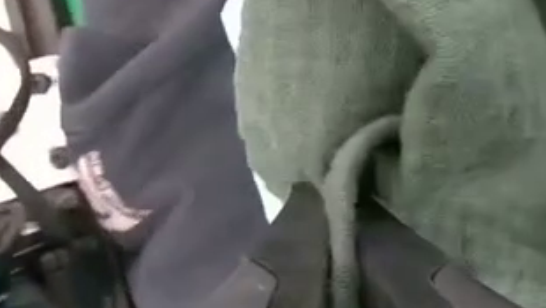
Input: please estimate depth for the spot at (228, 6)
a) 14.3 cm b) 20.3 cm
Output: b) 20.3 cm
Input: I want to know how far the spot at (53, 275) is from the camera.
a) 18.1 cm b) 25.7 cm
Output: a) 18.1 cm
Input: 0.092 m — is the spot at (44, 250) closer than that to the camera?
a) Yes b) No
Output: b) No
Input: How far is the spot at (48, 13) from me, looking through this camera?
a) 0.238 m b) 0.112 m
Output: a) 0.238 m
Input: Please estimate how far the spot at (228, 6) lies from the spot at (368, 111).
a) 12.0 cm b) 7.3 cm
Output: a) 12.0 cm
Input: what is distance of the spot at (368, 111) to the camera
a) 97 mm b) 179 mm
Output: a) 97 mm
